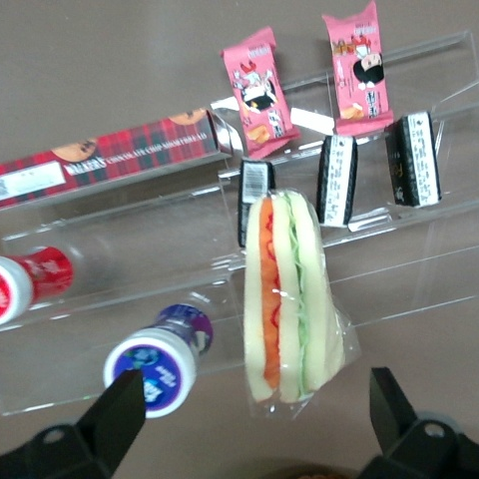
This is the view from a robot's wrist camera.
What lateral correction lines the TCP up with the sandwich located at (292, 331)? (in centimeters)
Something like 1.4 centimeters right.

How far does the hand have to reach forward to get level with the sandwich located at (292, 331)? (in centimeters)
Roughly 7.7 centimeters ahead of the tips.

